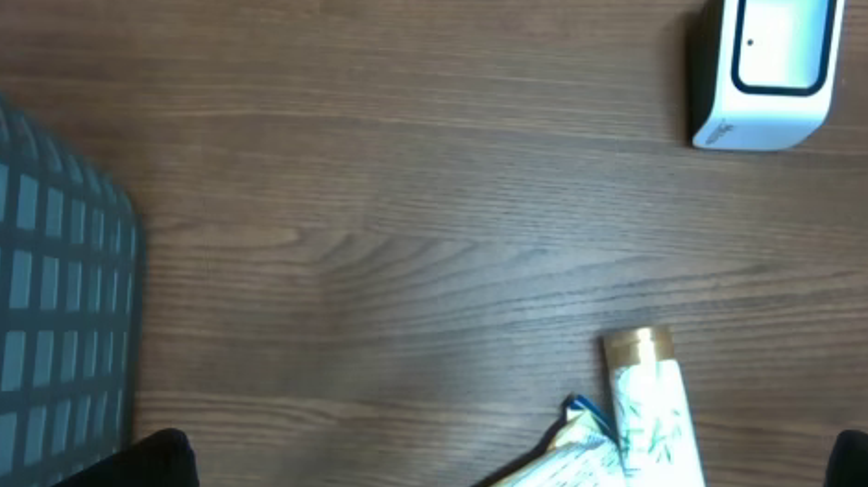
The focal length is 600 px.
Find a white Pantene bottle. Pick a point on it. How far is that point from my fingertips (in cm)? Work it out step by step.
Where the fingertips would meet: pixel (494, 464), depth ≈ 9.5 cm
White Pantene bottle: pixel (654, 425), depth ≈ 40.6 cm
Ahead = object depth − fingertip depth = 40.6 − 9.5 = 31.1 cm
Right of the fingertips ≈ 10.6 cm
Down from the fingertips ≈ 8.4 cm
Distance = √(ahead² + right² + down²) = √(31.1² + 10.6² + 8.4²) = 33.9 cm
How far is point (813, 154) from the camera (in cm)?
49.6
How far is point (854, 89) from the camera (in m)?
0.51
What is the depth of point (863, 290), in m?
0.48
